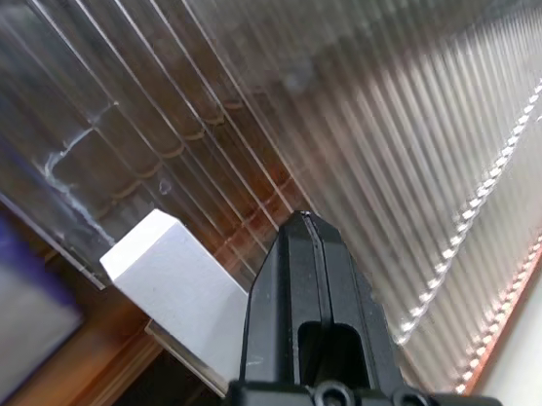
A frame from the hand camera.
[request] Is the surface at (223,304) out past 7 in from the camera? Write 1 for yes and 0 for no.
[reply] 0
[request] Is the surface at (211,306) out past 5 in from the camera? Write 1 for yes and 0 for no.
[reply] 0
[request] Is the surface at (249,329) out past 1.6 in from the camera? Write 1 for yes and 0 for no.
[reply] 1
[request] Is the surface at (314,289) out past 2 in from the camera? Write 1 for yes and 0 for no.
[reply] 1
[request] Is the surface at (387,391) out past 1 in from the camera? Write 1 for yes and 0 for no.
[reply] 1
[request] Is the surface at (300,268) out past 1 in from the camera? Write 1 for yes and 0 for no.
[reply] 1
